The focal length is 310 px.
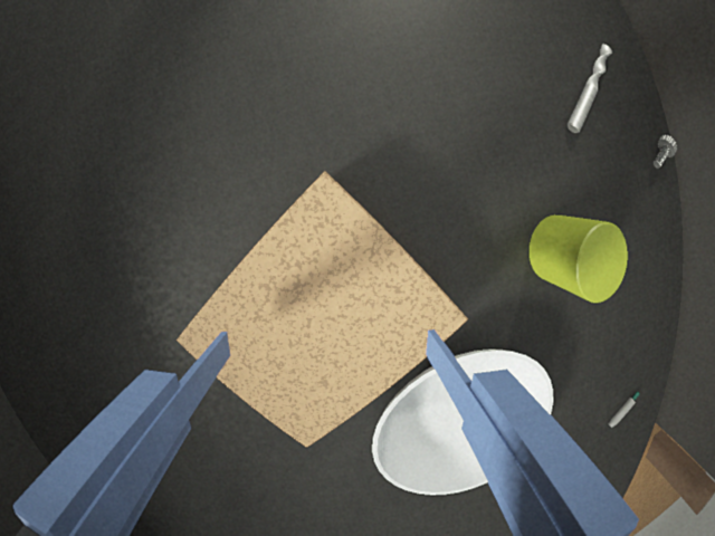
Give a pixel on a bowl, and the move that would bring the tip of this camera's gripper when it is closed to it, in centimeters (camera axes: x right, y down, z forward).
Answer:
(432, 427), offset (7.4, 8.6, 7.3)

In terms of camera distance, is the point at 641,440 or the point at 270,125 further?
the point at 641,440

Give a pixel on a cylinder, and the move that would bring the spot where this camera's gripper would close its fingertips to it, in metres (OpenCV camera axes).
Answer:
(580, 256), offset (0.134, -0.042, -0.003)

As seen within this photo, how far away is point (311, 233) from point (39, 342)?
32.6cm

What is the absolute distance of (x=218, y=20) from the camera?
15.0 centimetres

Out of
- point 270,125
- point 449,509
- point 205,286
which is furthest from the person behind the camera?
point 449,509

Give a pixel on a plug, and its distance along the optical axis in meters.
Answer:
(623,410), 0.225 meters

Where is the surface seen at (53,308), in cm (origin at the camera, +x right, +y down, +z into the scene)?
(-28.2, 3.9, 19.0)

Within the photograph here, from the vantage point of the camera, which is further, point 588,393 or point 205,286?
point 588,393

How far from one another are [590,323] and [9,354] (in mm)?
628

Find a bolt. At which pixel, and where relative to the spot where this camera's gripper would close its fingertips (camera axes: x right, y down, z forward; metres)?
[664, 150], offset (0.284, -0.136, 0.023)

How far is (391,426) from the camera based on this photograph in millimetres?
201

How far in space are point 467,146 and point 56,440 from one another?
0.563m

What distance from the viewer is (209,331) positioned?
0.157 meters

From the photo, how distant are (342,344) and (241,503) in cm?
24.0

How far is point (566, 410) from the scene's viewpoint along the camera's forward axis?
0.739ft

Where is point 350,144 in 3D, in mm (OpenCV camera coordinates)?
(-4, -73, 174)

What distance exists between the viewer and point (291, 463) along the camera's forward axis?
0.739 ft

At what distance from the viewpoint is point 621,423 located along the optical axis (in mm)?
239

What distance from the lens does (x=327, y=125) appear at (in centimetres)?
17.1

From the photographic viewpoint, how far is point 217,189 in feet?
0.579

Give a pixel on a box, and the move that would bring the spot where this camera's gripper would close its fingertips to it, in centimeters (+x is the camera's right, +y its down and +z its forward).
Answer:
[322, 315], offset (-0.4, -1.2, 1.5)
